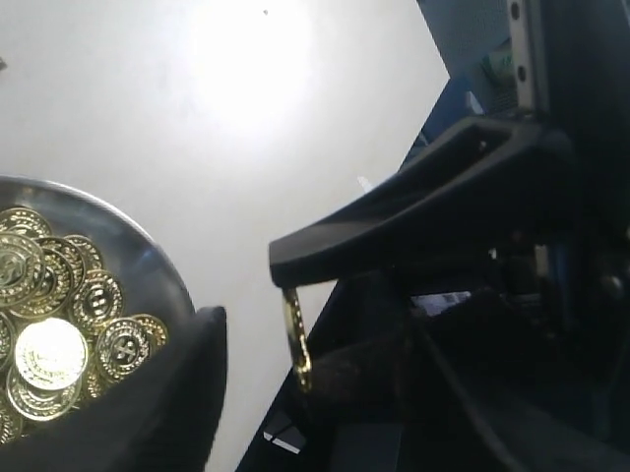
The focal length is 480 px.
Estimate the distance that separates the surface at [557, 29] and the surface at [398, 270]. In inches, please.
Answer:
14.4 inches
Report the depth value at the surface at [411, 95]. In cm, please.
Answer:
65.0 centimeters
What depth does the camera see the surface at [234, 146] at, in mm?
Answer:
373 millimeters
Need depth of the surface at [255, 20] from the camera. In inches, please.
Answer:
16.7 inches
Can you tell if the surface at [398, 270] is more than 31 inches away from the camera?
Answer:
nope
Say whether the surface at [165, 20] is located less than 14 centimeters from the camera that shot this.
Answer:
nope
